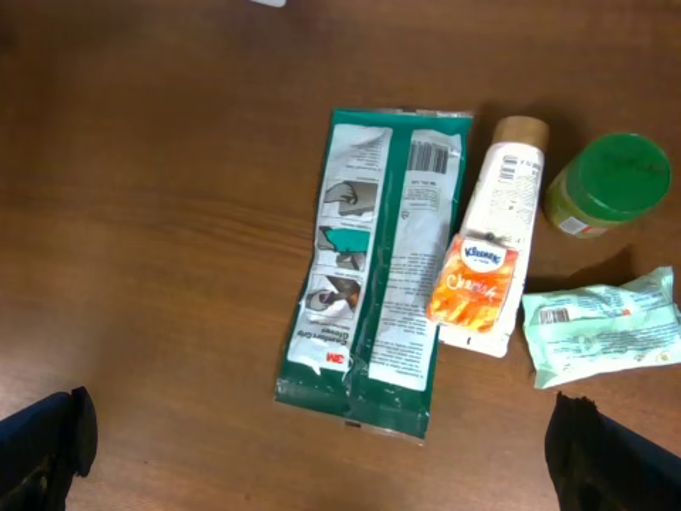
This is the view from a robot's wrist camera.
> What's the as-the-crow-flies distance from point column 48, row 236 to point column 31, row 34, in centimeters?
Just about 27.3 centimeters.
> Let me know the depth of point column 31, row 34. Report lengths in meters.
I'd estimate 0.551 meters.
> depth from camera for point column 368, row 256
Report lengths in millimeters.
About 442 millimeters.
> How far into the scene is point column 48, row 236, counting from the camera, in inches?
The depth is 19.4 inches.
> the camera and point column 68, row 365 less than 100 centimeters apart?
Yep
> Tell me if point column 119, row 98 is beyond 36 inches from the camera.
Nope
